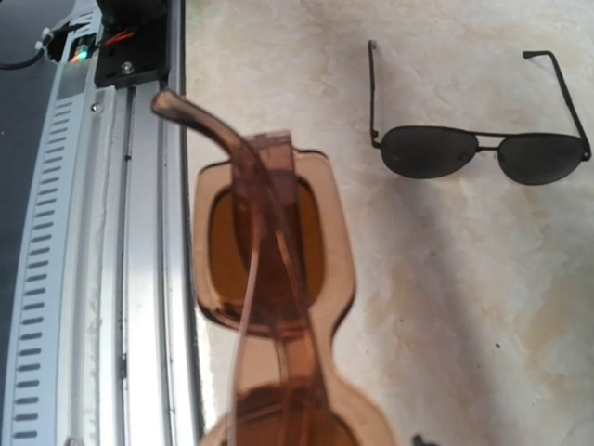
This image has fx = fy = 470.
- point (x=514, y=360) range from camera: 25 cm
- range point (x=63, y=273) to point (x=588, y=105): 43 cm
- est. distance point (x=45, y=255) to point (x=514, y=360): 32 cm
- farther target (point (x=232, y=43), point (x=45, y=255)): point (x=232, y=43)
- distance camera to point (x=63, y=273): 31 cm
- point (x=298, y=128) depth from viewpoint: 36 cm
